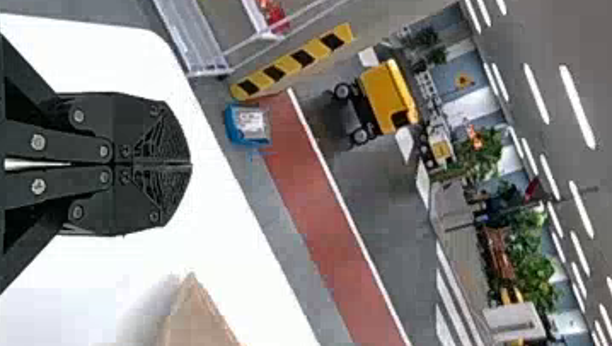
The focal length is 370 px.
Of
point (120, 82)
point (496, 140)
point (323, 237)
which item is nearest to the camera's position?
point (120, 82)

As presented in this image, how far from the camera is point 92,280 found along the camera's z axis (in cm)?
34.9

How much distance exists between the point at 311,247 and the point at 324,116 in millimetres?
1613

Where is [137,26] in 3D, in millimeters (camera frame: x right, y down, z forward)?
(-790, -688, 1718)

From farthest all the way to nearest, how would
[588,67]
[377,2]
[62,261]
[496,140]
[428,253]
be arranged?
[496,140]
[428,253]
[588,67]
[377,2]
[62,261]

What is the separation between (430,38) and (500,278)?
28.391ft

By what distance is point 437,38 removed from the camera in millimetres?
13316

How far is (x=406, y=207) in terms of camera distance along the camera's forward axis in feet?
17.686

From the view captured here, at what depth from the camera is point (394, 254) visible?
157.34 inches

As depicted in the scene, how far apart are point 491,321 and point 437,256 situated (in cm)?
200.6

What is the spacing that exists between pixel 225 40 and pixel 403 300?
292.9 cm

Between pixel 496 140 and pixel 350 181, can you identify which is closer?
pixel 350 181

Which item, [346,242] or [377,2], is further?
[346,242]

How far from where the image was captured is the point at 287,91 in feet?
9.875

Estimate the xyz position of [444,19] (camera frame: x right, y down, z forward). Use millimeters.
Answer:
(4978, -5540, 13018)

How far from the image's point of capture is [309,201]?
2.627 meters

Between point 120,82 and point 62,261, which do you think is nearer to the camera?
point 62,261

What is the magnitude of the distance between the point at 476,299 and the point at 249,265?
8.248m

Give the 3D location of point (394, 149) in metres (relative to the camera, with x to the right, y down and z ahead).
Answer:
(1.505, -0.407, 6.241)

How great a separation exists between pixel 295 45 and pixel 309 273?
4.387ft

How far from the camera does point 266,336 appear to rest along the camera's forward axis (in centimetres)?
50.9

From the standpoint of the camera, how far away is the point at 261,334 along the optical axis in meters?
0.502

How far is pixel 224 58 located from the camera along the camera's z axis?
2.123 metres
